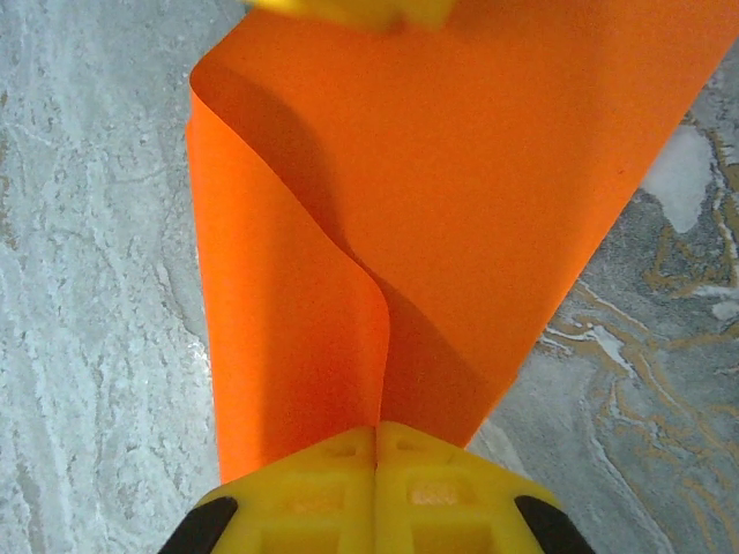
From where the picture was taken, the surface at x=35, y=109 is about 128 mm away.
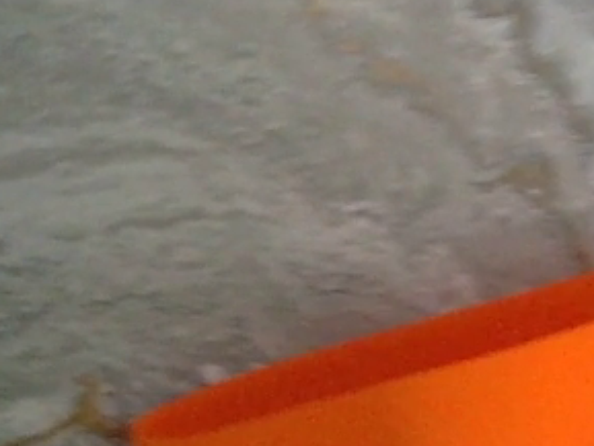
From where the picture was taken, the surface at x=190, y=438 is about 86 mm away.
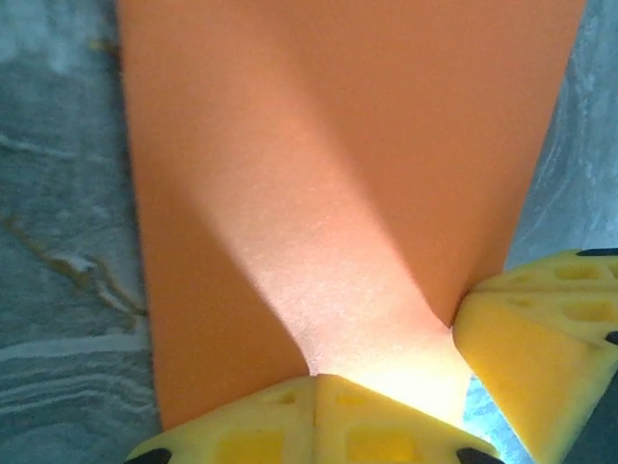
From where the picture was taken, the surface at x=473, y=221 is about 108 mm away.
